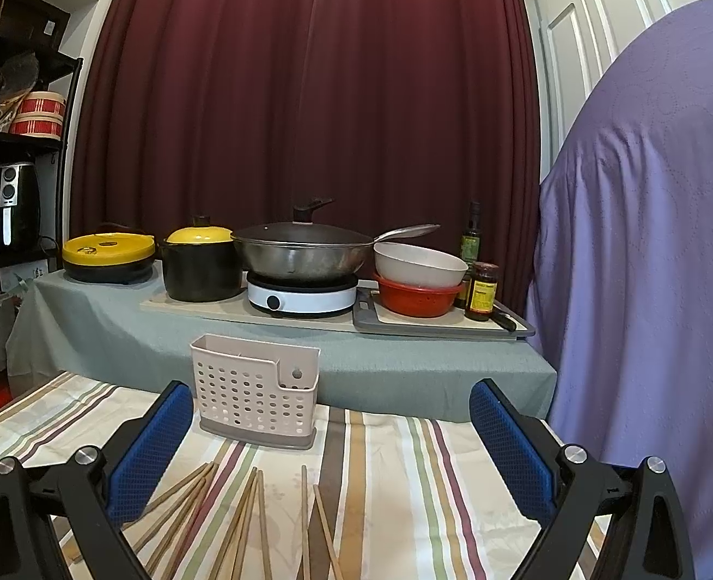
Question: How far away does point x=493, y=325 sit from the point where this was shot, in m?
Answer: Roughly 0.728m from the viewpoint.

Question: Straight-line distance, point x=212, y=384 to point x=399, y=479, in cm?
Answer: My estimate is 30.5cm.

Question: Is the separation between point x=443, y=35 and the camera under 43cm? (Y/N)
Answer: N

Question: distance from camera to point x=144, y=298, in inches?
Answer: I'd say 28.4in.

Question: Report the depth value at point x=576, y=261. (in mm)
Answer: Somewhere near 686mm.

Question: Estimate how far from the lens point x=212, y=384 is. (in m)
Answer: Roughly 0.451m.

